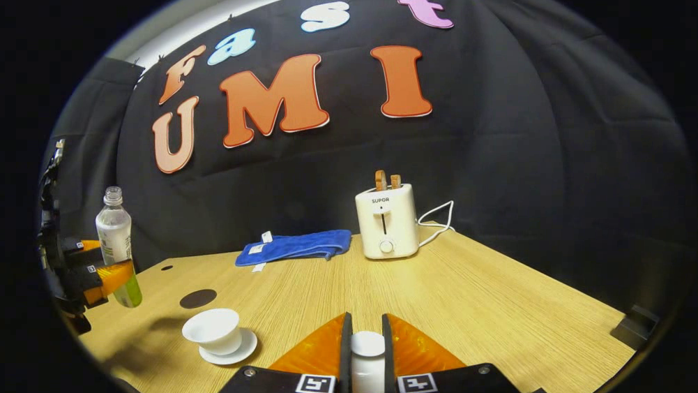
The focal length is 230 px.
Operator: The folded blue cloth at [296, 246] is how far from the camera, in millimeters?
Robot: 676 millimeters
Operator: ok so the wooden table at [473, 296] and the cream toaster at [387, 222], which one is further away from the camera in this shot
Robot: the cream toaster
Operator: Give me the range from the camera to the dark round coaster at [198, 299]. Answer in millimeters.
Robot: 387 millimeters
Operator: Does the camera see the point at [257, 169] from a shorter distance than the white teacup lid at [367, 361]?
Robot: no
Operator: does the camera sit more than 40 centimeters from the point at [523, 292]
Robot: no
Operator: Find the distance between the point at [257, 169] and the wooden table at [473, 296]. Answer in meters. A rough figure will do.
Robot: 0.77 meters
